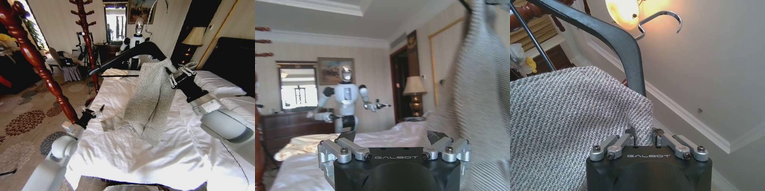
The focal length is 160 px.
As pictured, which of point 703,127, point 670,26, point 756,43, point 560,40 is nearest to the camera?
point 756,43

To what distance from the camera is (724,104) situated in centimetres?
205.1

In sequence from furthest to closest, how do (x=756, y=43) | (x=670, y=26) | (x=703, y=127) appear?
(x=703, y=127), (x=670, y=26), (x=756, y=43)

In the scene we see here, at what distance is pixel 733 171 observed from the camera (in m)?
2.694

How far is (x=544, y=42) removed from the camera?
4.417 meters

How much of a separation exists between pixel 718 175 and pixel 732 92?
7.156 feet

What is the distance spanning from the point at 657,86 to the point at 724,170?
201.7 cm

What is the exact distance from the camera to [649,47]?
2477 mm

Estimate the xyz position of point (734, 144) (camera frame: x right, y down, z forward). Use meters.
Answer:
(1.499, 0.715, 2.330)

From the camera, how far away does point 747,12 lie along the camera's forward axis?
4.119 ft

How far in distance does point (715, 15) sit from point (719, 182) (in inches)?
123.11

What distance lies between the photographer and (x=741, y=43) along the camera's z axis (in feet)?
4.677

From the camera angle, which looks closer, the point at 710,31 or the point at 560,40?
the point at 710,31

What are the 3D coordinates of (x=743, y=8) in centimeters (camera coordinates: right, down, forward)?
(87.9, -72.1, 125.6)

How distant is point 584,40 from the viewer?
4123mm

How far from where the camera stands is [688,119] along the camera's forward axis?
278.8 cm

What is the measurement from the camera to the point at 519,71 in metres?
2.908

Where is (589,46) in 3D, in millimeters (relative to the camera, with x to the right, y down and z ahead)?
(-1227, -1339, 4129)

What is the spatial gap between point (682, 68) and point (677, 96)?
702 mm

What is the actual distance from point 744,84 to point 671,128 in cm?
205.0

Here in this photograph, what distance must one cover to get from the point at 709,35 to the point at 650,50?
3.383ft

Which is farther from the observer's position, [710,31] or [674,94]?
[674,94]

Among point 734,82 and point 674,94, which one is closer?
point 734,82
